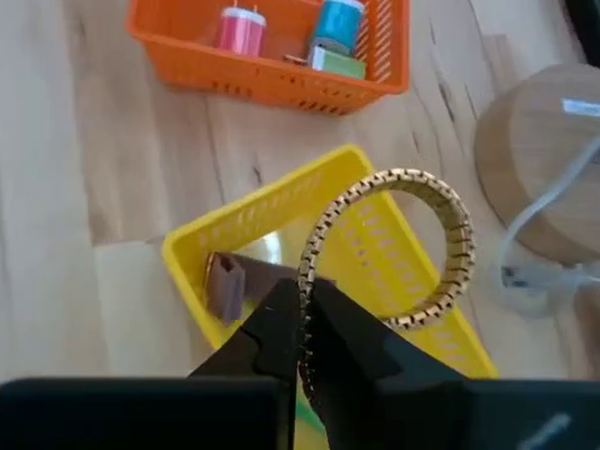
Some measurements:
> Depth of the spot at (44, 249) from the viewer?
Maybe 21.0 cm.
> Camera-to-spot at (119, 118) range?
Looks like 23.8 cm.
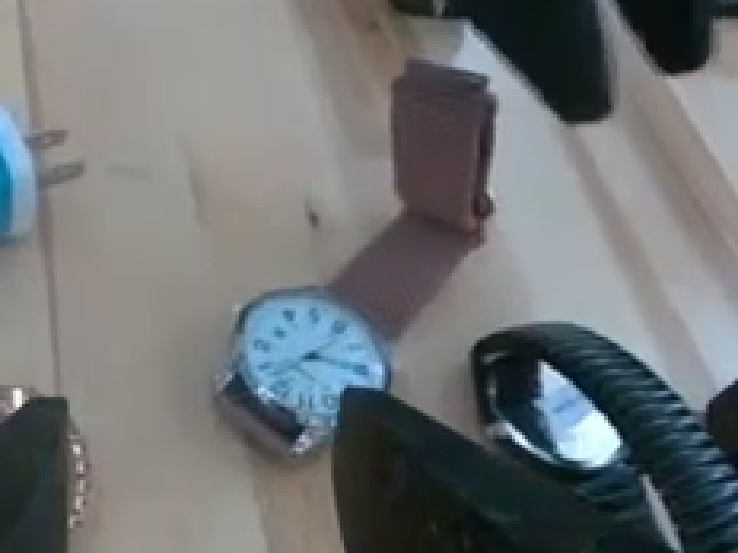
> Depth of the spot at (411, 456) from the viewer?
Maybe 9.1 cm.
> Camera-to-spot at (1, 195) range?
Looks like 23.6 cm.
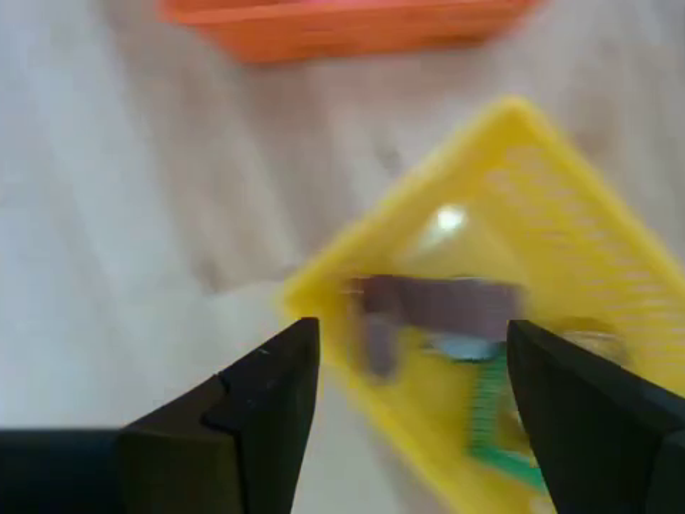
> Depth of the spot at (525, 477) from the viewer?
Maybe 16.5 cm.
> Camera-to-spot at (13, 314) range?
Looks like 21.6 cm.
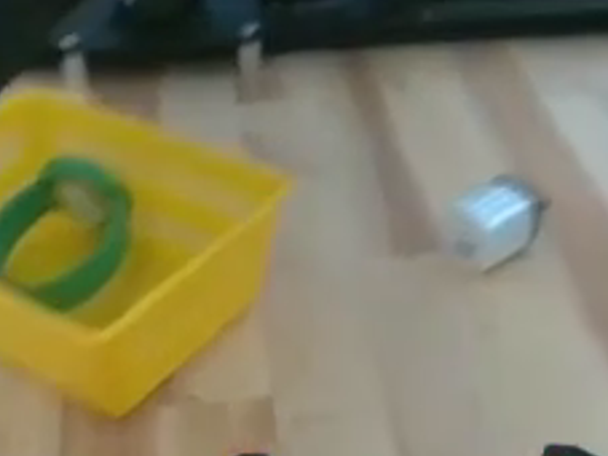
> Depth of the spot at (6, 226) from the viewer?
Maybe 39.9 cm.
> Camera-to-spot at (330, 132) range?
Looks like 49.5 cm.
